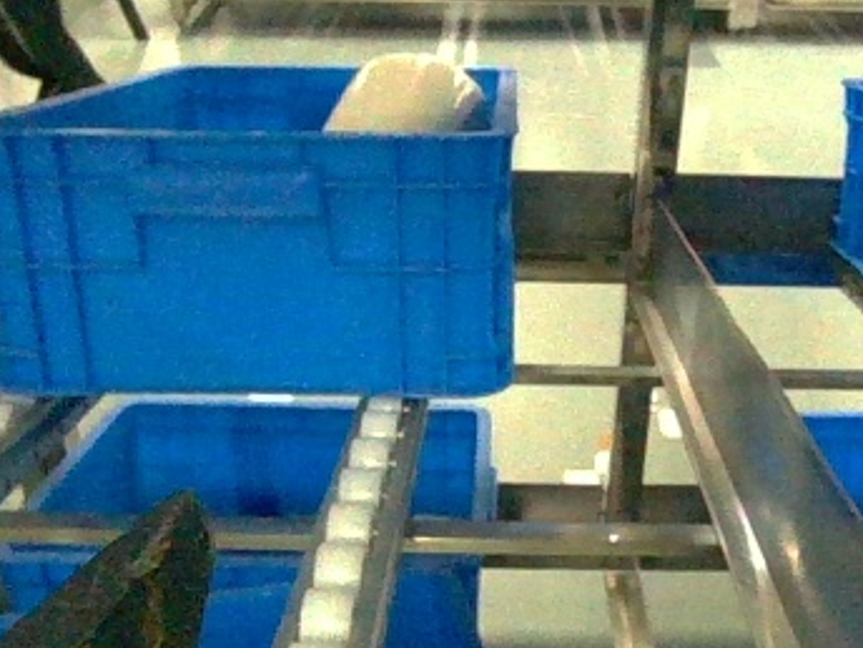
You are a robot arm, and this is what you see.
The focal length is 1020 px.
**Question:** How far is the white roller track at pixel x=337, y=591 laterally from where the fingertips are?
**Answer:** 4.0 inches to the left.

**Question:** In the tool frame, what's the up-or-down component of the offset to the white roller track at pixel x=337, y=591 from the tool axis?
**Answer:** 10.7 inches down.

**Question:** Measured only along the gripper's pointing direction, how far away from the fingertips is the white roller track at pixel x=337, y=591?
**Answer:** Around 9.7 inches.

